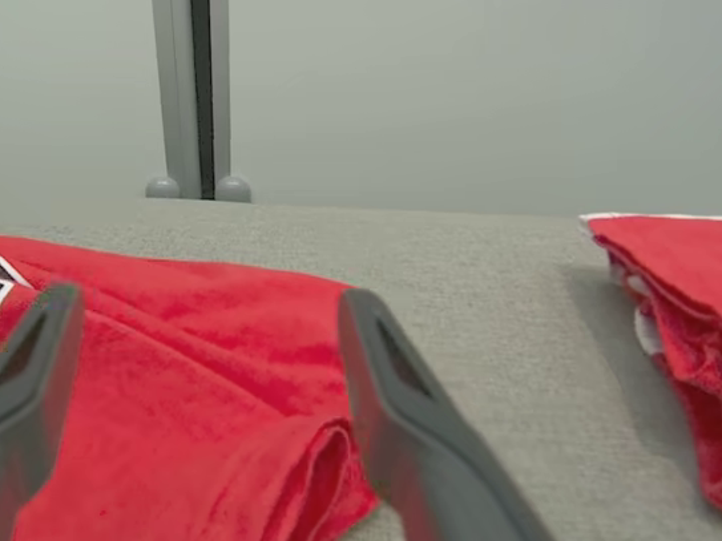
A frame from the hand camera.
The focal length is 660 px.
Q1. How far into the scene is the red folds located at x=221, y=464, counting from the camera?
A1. Looks like 6.9 inches.

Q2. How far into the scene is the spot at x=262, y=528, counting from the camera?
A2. Looks like 6.1 inches.

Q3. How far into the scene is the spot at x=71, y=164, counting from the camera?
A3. Looks like 26.8 inches.

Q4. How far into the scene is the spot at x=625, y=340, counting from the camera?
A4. Looks like 11.9 inches.

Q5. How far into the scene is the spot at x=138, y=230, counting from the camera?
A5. Looks like 13.9 inches.

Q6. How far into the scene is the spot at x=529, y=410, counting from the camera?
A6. Looks like 10.0 inches.

